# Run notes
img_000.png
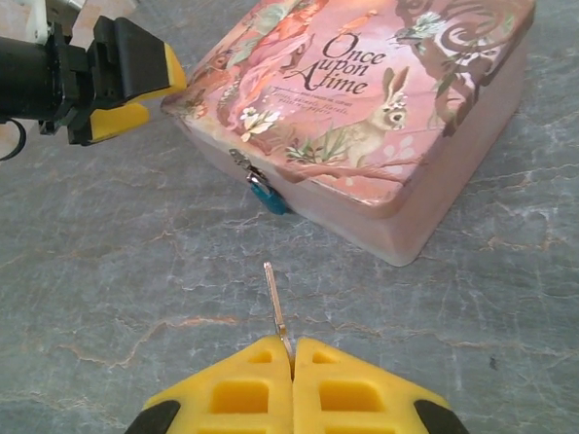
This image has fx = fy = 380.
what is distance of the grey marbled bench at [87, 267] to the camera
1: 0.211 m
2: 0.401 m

2: 0.401 m

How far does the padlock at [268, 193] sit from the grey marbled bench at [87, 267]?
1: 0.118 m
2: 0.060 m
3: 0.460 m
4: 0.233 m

4: 0.233 m

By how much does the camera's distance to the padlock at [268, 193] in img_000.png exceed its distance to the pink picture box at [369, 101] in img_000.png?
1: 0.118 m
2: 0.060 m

2: 0.060 m

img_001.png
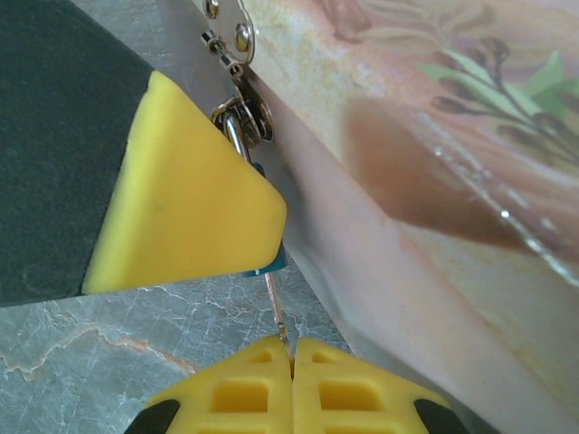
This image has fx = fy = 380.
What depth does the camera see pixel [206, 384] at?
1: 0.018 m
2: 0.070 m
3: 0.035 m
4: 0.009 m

2: 0.070 m

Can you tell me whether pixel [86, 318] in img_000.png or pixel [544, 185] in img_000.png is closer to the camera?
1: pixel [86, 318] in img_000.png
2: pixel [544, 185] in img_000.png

2: pixel [544, 185] in img_000.png

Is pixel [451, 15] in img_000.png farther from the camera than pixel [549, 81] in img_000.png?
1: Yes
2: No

2: No

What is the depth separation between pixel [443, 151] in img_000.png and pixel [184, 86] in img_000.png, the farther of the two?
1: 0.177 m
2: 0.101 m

2: 0.101 m

